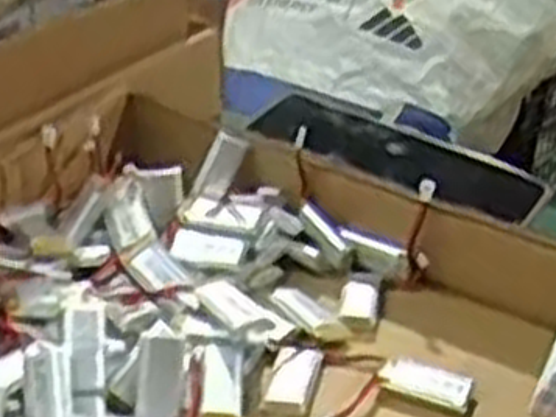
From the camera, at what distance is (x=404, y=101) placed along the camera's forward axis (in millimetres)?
1309

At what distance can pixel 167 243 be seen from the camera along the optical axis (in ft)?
1.888

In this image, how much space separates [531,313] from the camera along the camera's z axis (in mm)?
575

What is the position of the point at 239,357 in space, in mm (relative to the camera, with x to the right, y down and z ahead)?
(-17, 65, 524)

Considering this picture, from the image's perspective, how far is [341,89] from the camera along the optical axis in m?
1.321

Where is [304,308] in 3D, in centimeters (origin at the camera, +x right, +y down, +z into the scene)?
(1.3, 4.8, 56.7)

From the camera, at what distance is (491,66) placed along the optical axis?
1.360 m

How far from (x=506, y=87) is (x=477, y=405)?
92.7cm

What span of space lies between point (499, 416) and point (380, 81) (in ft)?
2.689

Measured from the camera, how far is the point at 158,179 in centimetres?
59.3

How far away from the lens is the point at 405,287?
23.57 inches

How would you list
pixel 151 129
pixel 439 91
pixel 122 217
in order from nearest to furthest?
pixel 122 217 → pixel 151 129 → pixel 439 91

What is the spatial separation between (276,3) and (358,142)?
2.437 feet

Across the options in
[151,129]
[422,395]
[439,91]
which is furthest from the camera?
[439,91]

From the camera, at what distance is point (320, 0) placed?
4.436 ft

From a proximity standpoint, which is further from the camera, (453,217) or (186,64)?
(186,64)

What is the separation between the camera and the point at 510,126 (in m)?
1.655

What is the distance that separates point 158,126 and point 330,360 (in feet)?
0.605

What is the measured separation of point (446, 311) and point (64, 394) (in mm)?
206

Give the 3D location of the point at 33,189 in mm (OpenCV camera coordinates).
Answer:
(-123, -10, 602)

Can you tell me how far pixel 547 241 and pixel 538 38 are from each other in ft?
2.749

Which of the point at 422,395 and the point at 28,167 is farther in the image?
the point at 28,167

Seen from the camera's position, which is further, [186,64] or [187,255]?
[186,64]
